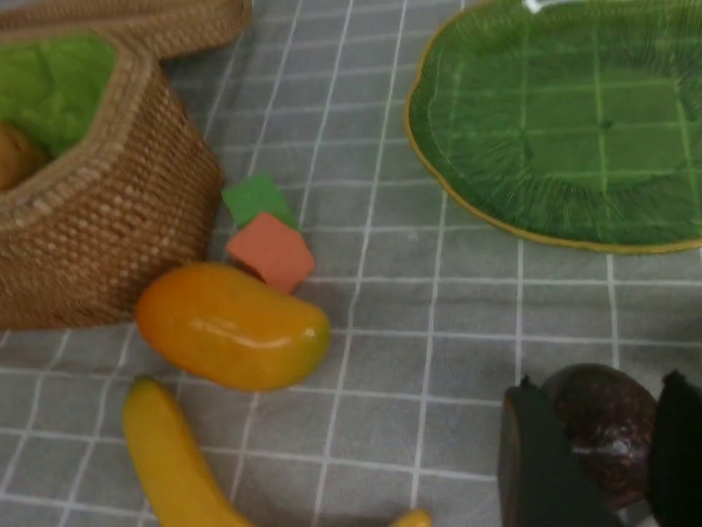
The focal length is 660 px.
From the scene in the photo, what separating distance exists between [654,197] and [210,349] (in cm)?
26.7

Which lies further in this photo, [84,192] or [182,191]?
[182,191]

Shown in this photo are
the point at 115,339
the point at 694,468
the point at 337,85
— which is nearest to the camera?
the point at 694,468

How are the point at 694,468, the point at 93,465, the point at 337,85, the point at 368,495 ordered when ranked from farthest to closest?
the point at 337,85 > the point at 93,465 > the point at 368,495 > the point at 694,468

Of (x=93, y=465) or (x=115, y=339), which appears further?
(x=115, y=339)

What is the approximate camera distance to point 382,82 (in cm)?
51.0

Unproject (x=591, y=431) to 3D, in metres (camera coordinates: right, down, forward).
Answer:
(0.099, 0.069, 0.273)

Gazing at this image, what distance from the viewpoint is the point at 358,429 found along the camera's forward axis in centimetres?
35.3

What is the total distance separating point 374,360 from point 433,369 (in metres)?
0.035

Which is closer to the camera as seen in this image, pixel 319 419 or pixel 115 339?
pixel 319 419

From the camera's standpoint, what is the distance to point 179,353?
0.361 meters

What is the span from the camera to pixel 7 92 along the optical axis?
47.3 cm

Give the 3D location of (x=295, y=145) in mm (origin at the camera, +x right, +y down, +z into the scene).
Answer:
(-42, -88, 494)

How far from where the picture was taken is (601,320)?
14.03 inches

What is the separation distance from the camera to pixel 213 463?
14.25 inches

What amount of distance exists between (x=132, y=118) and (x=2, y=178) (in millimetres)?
141

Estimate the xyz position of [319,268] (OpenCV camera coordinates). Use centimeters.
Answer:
(-2.0, 0.3, 42.3)

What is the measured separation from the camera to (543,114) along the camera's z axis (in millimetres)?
450

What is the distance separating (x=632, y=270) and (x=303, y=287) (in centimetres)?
19.2

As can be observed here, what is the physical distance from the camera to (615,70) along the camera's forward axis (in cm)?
45.6

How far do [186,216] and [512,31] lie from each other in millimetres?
261

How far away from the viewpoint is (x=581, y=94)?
45.1 cm

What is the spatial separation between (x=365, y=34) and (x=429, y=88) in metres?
0.129
